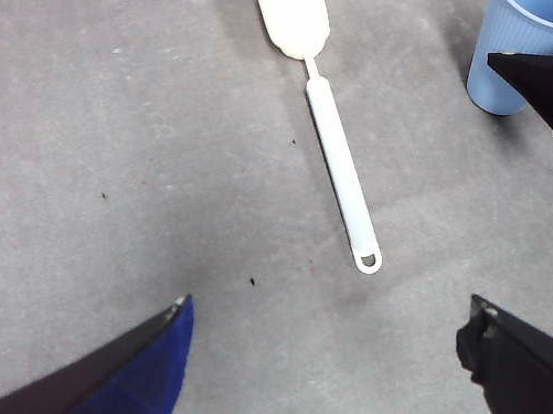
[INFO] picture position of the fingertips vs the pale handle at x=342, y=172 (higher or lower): Lower.
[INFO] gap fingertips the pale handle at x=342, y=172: 25 cm.
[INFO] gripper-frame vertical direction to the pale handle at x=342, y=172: Down.
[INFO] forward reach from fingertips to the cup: 31 cm.
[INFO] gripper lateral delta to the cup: 17 cm to the right.
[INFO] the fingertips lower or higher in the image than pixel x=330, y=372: Higher.
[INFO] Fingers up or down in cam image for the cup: Up.
